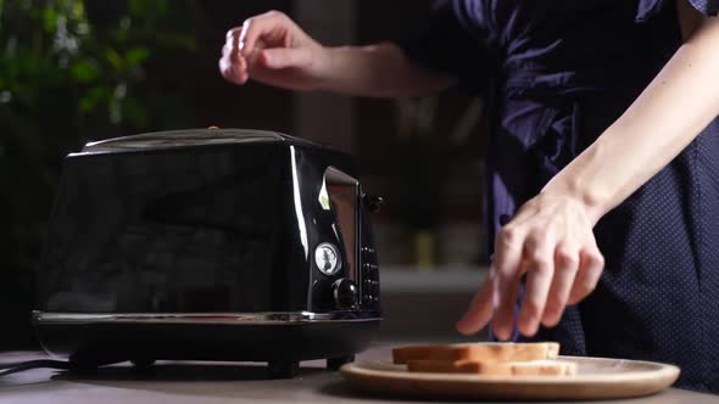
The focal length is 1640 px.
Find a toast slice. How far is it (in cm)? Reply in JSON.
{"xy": [478, 352], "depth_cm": 120.3}
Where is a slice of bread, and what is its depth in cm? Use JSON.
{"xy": [496, 368], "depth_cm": 118.5}
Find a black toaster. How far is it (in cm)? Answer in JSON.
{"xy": [208, 253], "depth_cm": 133.9}
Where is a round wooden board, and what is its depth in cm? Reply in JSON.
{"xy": [519, 386], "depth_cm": 114.4}
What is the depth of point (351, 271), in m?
1.385
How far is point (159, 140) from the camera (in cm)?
139.5
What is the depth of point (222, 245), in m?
1.335
